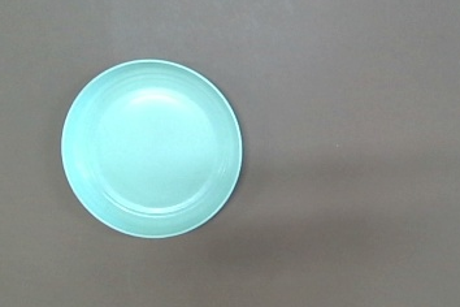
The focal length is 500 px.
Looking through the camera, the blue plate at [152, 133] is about 0.57 metres away.
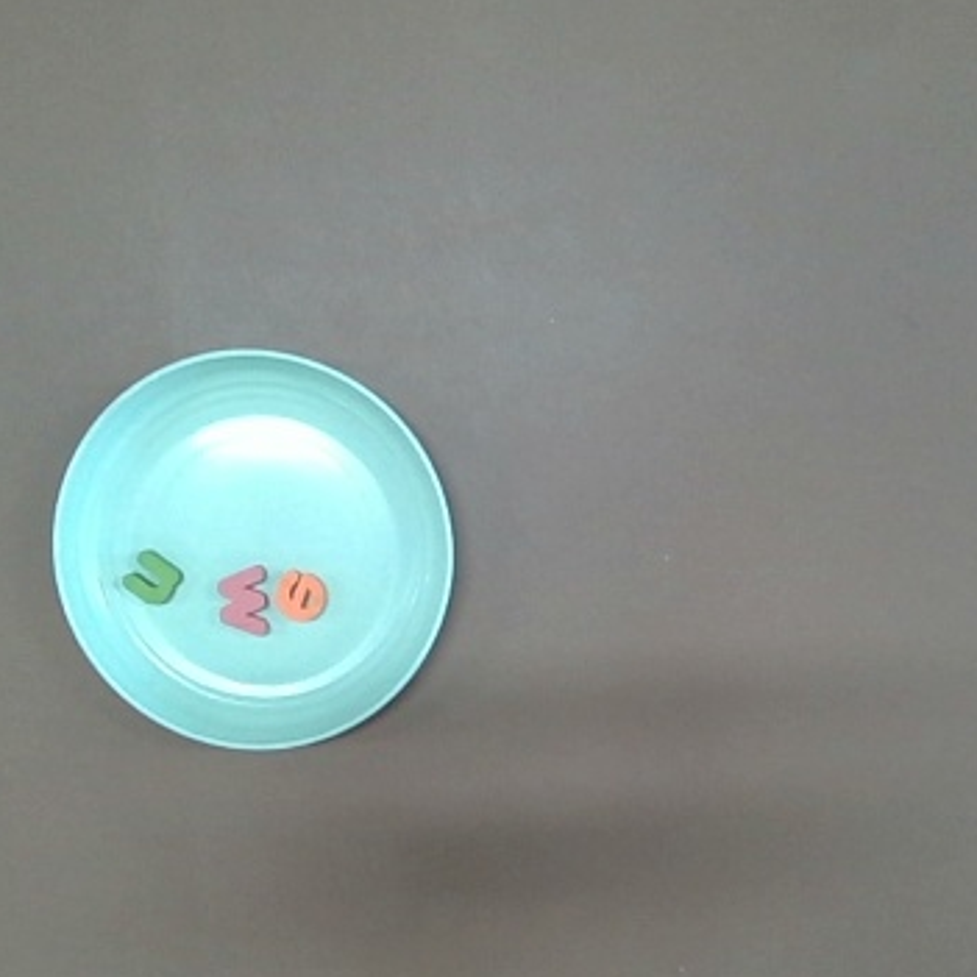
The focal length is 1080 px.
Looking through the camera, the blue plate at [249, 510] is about 0.55 metres away.
